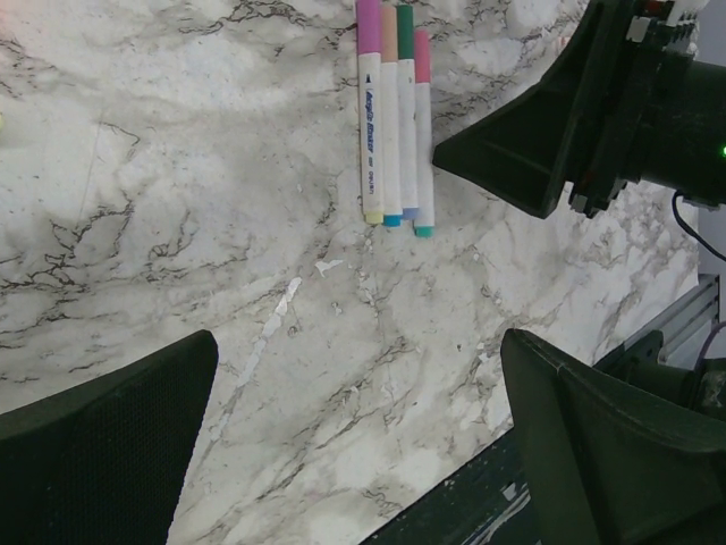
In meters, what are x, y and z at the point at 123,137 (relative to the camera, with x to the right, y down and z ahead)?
(-0.098, -0.055, 0.204)

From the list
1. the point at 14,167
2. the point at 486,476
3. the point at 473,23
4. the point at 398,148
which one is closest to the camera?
the point at 14,167

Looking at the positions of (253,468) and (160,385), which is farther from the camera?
(253,468)

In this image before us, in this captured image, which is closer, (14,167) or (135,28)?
(14,167)

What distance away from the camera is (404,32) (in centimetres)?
28.2

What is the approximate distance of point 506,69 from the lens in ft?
1.186

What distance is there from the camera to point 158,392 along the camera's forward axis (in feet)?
0.362

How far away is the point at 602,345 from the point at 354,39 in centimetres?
39.7

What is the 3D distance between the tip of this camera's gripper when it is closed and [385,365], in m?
0.161

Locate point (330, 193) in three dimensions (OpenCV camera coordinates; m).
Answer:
(-0.017, -0.043, 0.270)

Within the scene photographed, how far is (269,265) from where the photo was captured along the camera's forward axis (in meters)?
0.250

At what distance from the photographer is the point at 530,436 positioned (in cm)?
12.2

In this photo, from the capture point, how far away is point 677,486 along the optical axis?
6.2cm

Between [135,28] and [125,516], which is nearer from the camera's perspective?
[125,516]

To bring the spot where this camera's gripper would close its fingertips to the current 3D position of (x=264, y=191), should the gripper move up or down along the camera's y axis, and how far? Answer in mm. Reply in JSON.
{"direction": "up", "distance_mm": 60}

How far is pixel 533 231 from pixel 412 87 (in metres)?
0.175

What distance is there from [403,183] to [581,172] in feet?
0.320

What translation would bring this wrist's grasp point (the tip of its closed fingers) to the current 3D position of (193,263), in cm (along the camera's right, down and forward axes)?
(-7.5, -2.4, 7.7)

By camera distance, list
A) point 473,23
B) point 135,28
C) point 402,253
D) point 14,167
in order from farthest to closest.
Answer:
point 473,23
point 402,253
point 135,28
point 14,167

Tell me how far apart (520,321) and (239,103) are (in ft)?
0.901

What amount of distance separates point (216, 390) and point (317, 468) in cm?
8.2

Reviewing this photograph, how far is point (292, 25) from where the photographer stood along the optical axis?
0.814 ft

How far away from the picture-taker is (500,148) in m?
0.264

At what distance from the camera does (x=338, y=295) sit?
27.9 cm

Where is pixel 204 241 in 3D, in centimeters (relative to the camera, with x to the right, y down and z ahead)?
(-7.2, -1.4, 22.8)

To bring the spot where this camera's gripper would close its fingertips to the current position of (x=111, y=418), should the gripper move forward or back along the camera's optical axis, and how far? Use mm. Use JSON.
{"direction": "back", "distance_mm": 58}

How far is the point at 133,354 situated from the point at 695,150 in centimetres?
25.9
